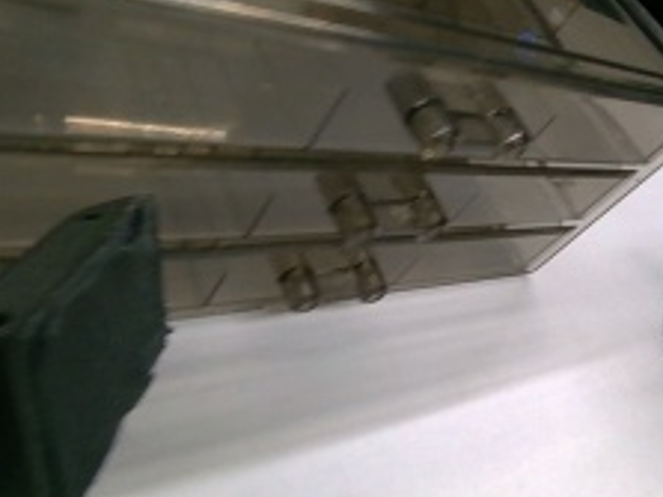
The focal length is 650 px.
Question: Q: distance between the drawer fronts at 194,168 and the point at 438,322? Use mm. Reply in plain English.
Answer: The distance from the drawer fronts at 194,168 to the point at 438,322 is 129mm.

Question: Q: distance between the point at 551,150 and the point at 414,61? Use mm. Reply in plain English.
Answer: The distance from the point at 551,150 to the point at 414,61 is 75mm.

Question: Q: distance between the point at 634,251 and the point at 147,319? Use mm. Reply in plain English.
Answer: The distance from the point at 634,251 to the point at 147,319 is 309mm.

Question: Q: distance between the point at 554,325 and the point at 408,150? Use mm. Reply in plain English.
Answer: The distance from the point at 554,325 to the point at 408,150 is 145mm.

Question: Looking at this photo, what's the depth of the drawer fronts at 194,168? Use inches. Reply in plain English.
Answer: The range from the camera to the drawer fronts at 194,168 is 5.2in.

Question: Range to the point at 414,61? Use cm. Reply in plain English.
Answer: The point at 414,61 appears at a camera distance of 12.8cm.

